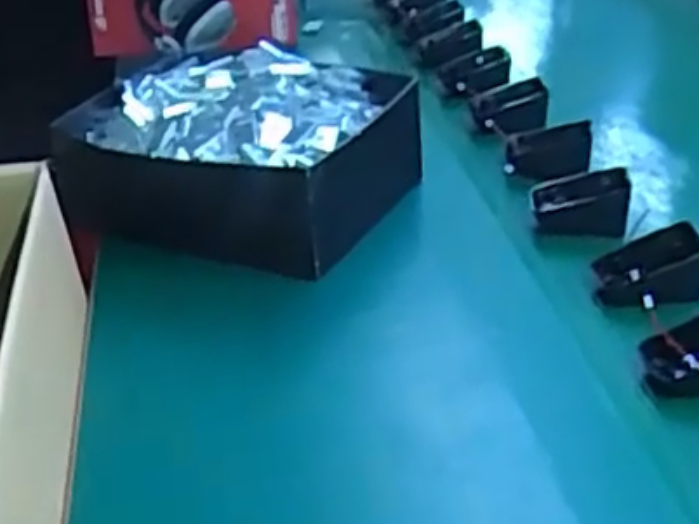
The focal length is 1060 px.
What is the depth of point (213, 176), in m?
0.767
